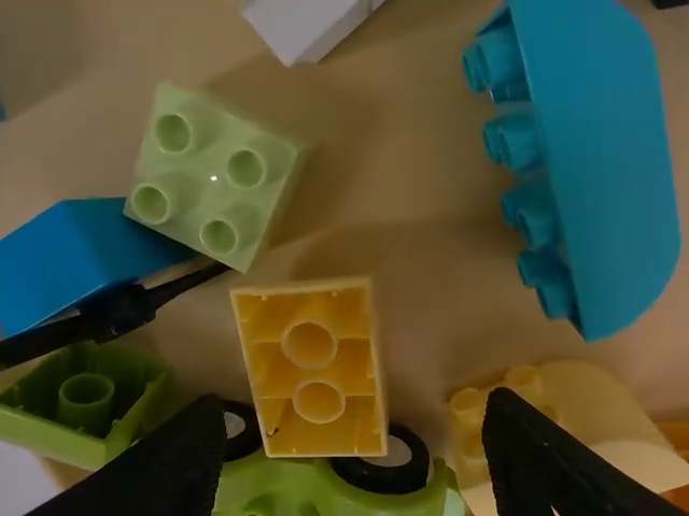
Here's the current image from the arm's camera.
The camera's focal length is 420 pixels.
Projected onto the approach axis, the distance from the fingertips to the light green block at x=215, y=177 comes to 0.018 metres.
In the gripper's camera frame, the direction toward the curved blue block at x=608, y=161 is up.
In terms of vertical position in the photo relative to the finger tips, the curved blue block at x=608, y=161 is further up.
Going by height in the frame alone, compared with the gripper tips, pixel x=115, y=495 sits lower.
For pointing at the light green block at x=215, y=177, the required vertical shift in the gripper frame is up.
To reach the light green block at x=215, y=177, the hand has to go left.
